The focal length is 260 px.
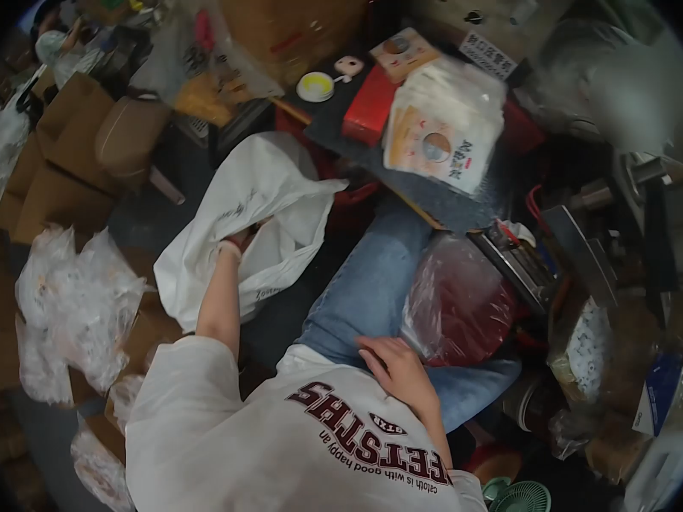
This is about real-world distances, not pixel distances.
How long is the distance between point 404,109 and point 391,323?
0.382 m

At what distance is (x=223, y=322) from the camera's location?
371 millimetres

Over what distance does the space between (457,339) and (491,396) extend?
177 millimetres

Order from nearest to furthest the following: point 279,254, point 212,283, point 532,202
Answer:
point 532,202 < point 212,283 < point 279,254

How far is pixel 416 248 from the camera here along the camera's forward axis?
502 mm

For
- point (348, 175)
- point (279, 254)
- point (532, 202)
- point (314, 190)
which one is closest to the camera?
point (532, 202)

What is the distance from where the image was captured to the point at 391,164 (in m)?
0.385

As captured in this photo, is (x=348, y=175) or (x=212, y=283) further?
(x=348, y=175)

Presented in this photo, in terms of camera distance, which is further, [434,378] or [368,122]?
[434,378]

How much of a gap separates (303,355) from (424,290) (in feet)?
0.940

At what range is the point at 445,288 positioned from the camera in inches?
28.80

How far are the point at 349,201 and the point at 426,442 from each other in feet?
1.813

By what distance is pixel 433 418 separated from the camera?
1.037 ft

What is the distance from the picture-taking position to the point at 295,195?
1.595 feet

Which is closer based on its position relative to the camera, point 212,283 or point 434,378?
point 212,283

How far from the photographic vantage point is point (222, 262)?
44.9 centimetres

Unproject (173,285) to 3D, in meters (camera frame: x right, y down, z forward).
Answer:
(-0.325, 0.055, 0.432)

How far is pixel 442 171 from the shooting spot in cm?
39.2

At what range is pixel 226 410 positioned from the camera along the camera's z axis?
18.7 centimetres

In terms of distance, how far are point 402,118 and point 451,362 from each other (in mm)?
535

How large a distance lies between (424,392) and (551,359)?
0.258 metres

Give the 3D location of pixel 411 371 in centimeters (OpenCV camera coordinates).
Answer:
(9.4, 15.5, 32.2)

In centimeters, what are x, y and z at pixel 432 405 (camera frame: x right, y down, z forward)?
(13.3, 21.7, 32.1)
